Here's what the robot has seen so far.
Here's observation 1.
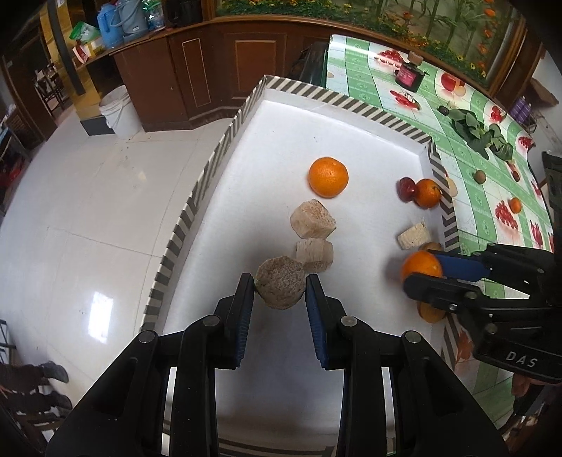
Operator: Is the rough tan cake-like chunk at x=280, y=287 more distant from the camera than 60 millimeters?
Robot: yes
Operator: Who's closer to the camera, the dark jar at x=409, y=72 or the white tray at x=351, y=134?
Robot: the white tray
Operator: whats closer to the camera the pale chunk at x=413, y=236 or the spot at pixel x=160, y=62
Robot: the pale chunk at x=413, y=236
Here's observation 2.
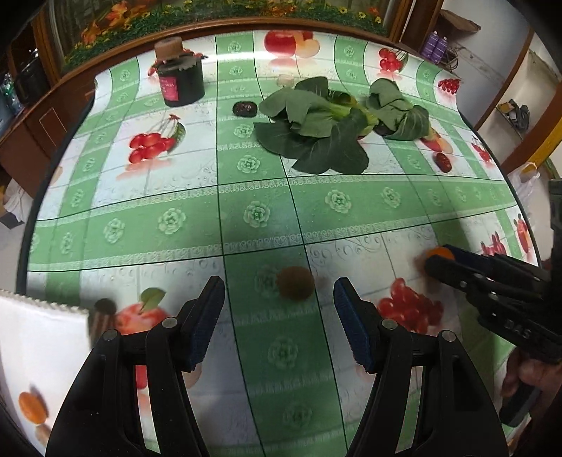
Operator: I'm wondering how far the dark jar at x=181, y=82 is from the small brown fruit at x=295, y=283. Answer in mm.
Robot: approx. 250 millimeters
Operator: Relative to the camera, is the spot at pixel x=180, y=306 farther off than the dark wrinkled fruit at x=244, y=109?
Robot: no
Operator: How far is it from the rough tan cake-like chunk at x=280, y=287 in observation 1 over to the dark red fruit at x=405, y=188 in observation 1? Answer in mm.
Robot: approx. 165 millimeters
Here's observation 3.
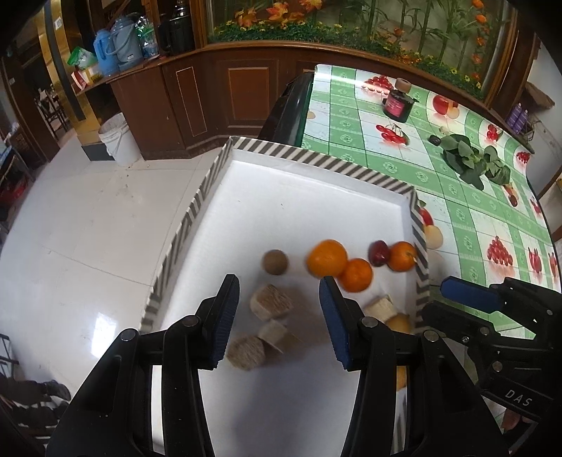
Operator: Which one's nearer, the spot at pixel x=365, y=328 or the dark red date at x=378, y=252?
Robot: the spot at pixel x=365, y=328
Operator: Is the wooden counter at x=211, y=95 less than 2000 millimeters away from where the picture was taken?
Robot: yes
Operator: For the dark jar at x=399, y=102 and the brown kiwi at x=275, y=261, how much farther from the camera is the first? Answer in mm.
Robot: approx. 144 millimeters
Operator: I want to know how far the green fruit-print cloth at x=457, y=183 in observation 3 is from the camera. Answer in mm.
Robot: approx. 280 millimeters
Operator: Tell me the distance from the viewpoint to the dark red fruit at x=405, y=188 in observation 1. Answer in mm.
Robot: approx. 189 millimeters
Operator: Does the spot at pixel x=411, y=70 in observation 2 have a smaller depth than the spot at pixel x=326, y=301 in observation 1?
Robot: no
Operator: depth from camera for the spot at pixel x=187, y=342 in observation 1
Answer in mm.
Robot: approx. 64 millimeters
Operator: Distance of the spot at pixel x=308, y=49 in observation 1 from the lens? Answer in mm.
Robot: approx. 402 millimeters
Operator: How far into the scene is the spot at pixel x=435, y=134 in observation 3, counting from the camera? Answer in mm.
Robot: approx. 361 millimeters
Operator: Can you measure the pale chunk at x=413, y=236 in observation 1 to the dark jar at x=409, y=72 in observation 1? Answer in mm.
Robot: approx. 402 millimeters
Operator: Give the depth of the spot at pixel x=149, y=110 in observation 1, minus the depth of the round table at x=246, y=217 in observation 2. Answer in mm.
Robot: 954 millimeters
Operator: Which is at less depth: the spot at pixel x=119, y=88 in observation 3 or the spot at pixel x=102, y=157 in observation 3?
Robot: the spot at pixel x=119, y=88 in observation 3
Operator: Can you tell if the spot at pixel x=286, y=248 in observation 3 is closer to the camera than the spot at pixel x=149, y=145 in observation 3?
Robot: yes
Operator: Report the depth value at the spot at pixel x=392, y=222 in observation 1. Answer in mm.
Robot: approx. 186 millimeters
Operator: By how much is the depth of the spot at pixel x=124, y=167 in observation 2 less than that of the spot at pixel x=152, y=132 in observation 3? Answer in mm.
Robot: 982 millimeters
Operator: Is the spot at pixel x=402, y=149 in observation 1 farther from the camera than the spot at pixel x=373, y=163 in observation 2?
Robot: yes
